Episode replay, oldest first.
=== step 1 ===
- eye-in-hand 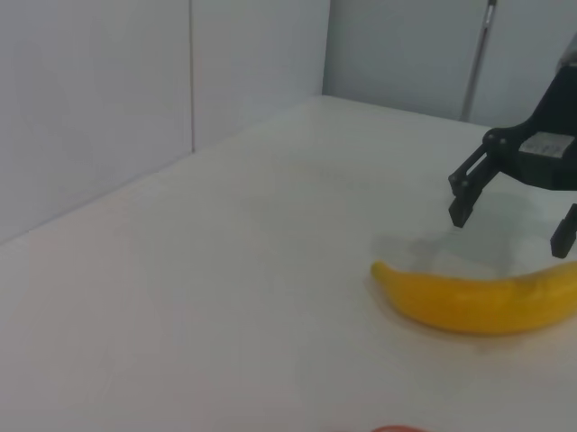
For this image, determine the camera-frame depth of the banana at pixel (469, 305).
38 centimeters
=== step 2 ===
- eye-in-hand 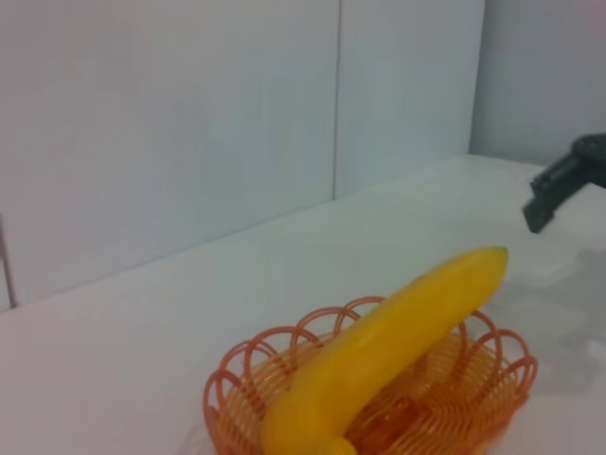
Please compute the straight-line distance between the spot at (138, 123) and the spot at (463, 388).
31 centimeters
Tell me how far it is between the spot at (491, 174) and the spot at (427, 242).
30 centimeters
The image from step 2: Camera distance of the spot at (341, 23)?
60 centimeters
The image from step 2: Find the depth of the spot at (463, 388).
34 centimeters
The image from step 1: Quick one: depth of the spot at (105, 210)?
52 centimeters
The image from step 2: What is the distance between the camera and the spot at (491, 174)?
82 centimeters
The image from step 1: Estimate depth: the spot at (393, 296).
41 centimeters
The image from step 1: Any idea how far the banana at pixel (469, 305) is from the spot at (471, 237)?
15 centimeters
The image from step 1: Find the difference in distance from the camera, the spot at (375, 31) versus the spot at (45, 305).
46 centimeters
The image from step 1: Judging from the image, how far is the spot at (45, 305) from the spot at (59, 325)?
3 centimeters
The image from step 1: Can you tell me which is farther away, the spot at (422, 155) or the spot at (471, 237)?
the spot at (422, 155)
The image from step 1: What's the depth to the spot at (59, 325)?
38 centimeters
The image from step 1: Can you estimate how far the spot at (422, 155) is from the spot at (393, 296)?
33 centimeters
